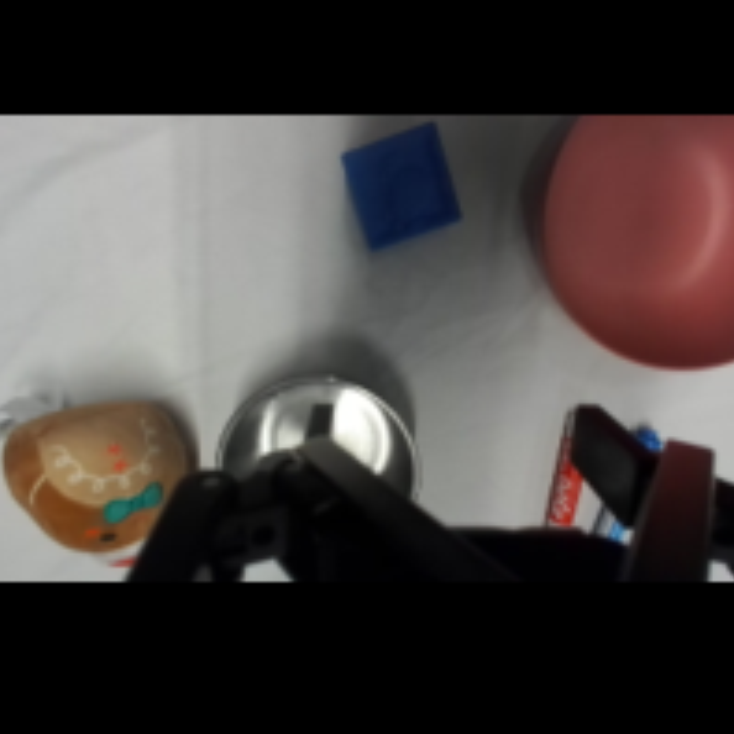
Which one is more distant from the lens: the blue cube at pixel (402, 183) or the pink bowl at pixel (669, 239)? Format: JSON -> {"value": "pink bowl"}
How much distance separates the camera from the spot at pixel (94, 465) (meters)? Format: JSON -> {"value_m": 0.260}
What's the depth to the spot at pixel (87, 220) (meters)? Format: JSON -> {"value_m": 0.304}
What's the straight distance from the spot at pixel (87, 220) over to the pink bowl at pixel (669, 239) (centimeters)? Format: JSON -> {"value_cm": 39.6}
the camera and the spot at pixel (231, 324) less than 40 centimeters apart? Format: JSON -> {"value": true}
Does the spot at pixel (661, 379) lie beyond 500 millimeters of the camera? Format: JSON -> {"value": false}
